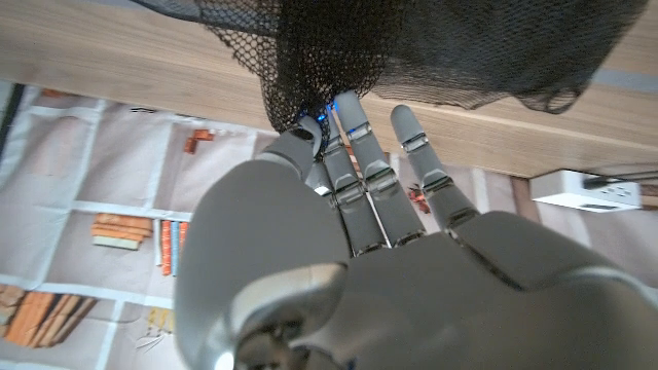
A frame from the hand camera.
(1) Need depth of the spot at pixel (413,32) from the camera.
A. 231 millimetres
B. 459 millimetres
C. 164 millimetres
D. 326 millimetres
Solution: A. 231 millimetres
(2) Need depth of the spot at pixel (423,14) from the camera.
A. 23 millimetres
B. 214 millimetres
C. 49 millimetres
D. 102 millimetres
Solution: B. 214 millimetres
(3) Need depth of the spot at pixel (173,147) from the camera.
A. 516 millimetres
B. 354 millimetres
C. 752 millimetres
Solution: A. 516 millimetres
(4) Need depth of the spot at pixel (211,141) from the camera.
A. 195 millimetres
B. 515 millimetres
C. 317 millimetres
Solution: B. 515 millimetres
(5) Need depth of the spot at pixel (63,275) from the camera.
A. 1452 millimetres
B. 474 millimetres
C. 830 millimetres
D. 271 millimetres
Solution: B. 474 millimetres
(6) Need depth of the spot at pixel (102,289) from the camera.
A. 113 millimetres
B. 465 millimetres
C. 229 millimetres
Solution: B. 465 millimetres
